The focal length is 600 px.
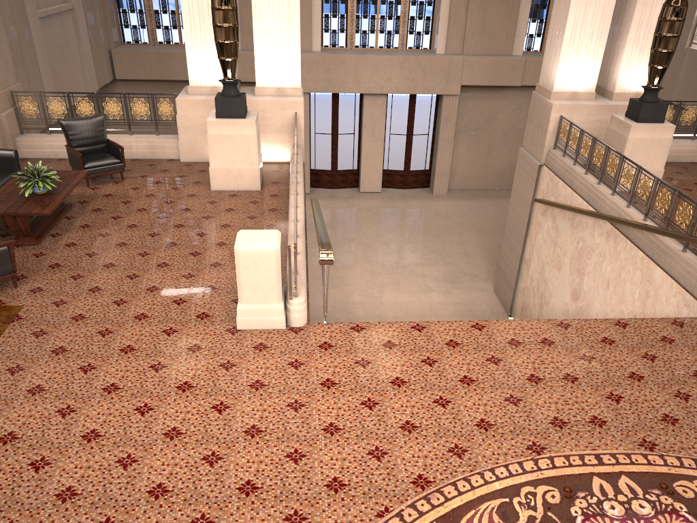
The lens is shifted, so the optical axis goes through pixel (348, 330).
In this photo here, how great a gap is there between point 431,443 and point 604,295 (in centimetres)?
490

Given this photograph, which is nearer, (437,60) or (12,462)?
(12,462)

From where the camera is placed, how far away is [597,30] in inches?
364

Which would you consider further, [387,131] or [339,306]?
[387,131]

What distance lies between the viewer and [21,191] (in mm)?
6922

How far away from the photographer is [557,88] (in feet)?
31.8

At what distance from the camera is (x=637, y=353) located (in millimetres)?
5314

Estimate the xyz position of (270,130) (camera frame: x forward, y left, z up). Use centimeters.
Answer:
(943, 123, 314)

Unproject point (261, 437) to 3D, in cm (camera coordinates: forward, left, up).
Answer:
(428, 62, -76)

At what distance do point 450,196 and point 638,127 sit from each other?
349 inches

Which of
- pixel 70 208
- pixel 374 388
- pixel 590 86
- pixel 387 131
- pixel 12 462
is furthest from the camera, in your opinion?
pixel 387 131

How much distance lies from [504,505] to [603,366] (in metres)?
1.94

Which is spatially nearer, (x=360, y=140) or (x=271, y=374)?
(x=271, y=374)

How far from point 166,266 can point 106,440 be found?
272cm

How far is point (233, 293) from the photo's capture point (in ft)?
19.8

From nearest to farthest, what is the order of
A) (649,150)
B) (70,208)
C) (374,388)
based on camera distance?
(374,388) → (70,208) → (649,150)

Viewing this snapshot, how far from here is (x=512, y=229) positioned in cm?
1127

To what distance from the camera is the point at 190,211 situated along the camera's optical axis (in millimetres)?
7834

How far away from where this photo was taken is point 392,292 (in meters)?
12.3

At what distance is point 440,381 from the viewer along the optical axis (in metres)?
4.90

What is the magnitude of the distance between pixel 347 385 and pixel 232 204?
4.20 metres

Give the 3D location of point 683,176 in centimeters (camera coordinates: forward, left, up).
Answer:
(965, -539, 247)

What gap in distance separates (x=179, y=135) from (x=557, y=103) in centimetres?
600
